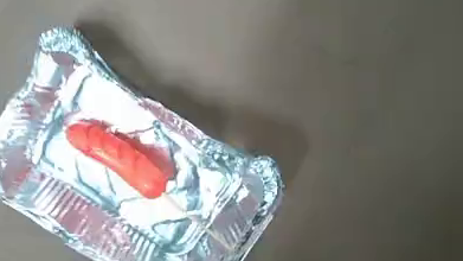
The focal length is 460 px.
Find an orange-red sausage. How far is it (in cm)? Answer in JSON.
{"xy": [92, 139], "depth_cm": 39.3}
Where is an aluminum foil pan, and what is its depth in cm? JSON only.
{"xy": [177, 243], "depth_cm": 40.8}
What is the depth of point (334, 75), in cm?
37.8
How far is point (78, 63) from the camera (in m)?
0.36
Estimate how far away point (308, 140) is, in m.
0.39
